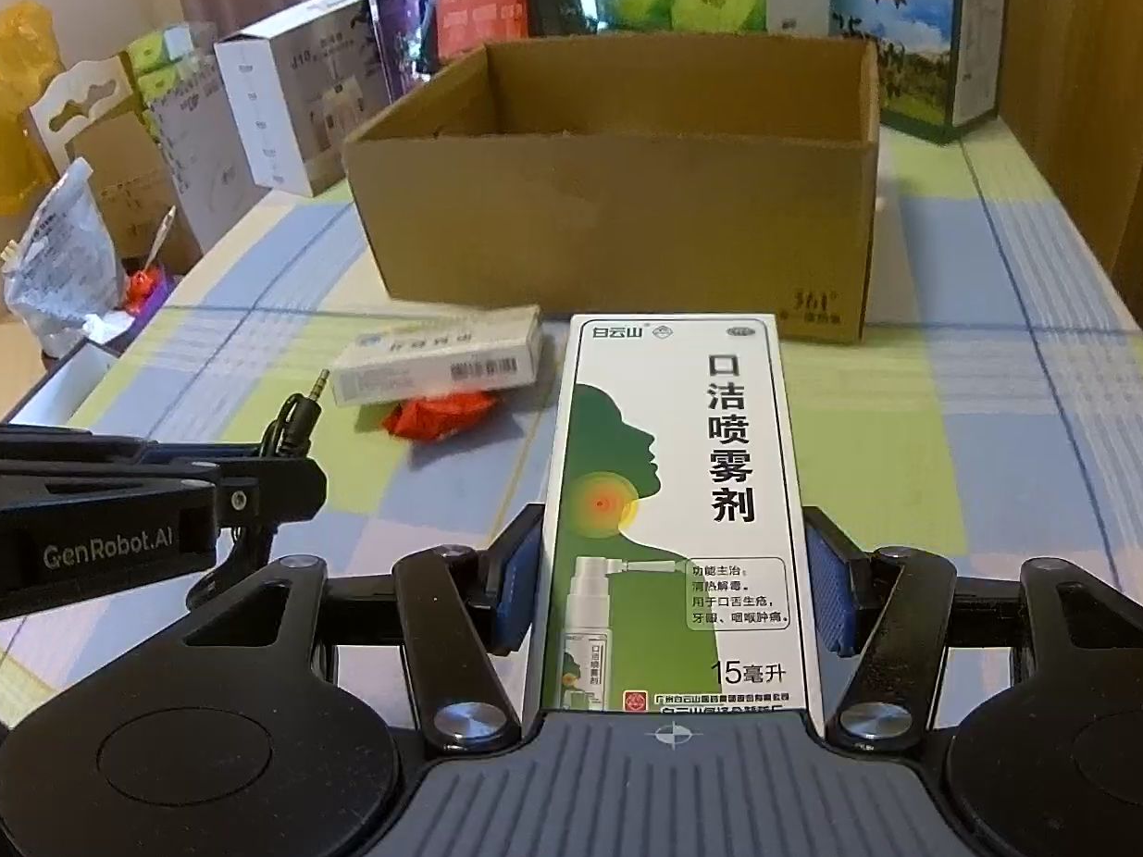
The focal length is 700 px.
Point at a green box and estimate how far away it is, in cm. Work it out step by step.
Position in the image: (675, 502)
Opposite edges: (546, 510), (800, 517)
Span in the image = √((800 − 546)² + (517 − 510)²) = 254 px
True span ≈ 4.9 cm
Depth = focal length × true span / span in the image = 700 × 4.9 / 254 = 13.5 cm
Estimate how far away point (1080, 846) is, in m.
0.036
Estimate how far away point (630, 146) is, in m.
0.357
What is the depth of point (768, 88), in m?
0.523
